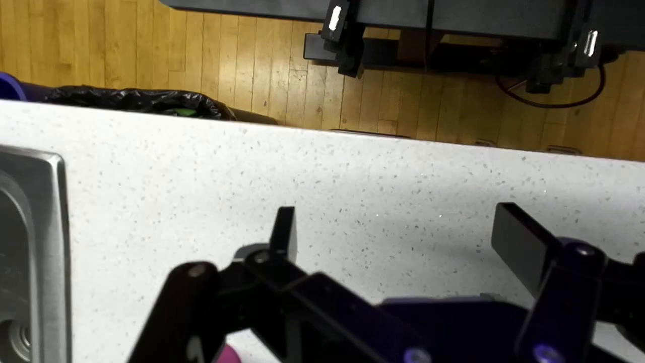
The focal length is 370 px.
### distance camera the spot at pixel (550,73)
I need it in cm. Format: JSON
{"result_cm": 34.7}

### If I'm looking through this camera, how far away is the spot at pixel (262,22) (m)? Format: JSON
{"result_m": 1.145}

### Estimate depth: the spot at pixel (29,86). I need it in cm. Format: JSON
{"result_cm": 79.0}

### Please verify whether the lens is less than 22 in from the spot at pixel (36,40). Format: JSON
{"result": false}

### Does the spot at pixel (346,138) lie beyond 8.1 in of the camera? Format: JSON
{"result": true}

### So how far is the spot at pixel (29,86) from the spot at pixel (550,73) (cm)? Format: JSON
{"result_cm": 96.2}

